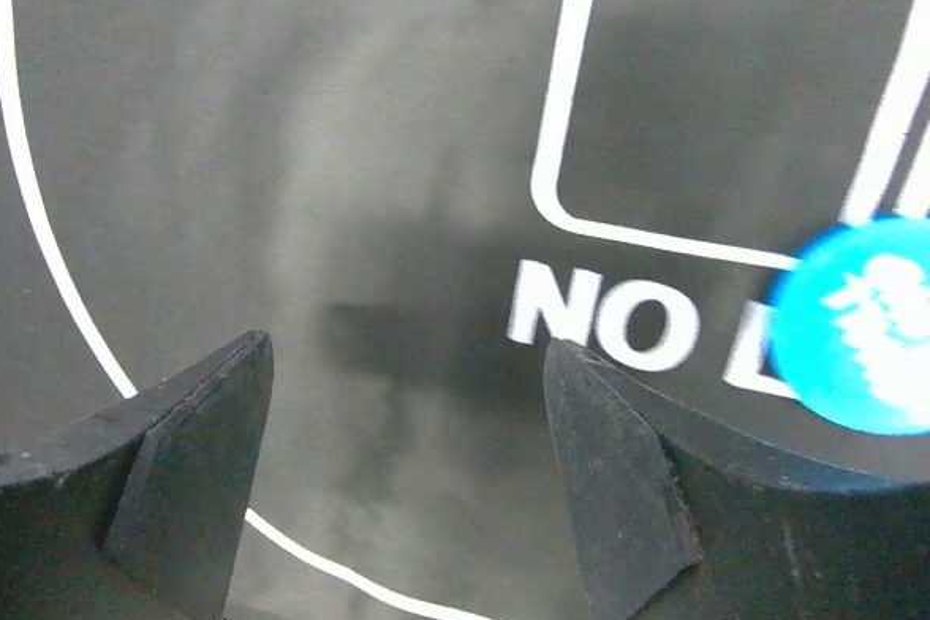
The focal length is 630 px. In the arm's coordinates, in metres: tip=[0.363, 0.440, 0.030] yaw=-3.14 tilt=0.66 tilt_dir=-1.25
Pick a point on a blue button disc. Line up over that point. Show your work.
Blue button disc: pixel (861, 326)
Going straight down, the gripper lands at: (425, 324)
Error right in the image ≈ 0.102 m
Error up in the image ≈ 0.009 m
Image right, in the arm's axes = (cos(yaw), sin(yaw)) = (cos(-3.14), sin(-3.14)) = (-1.000, -0.002)
Image up, in the arm's axes = (-sin(yaw), cos(yaw)) = (0.002, -1.000)
Move = error right · image right + error up · image up = 0.102 · (-1.000, -0.002) + 0.009 · (0.002, -1.000) = (-0.102, -0.009) m
Target = tip + move = (0.363, 0.440) + (-0.102, -0.009) = (0.261, 0.431) m
Length of the move = √((-0.102)² + (-0.009)²) = 0.102 m
Lined up to begin with (within 0.02 m)? 0.102 ≥ 0.02, so no
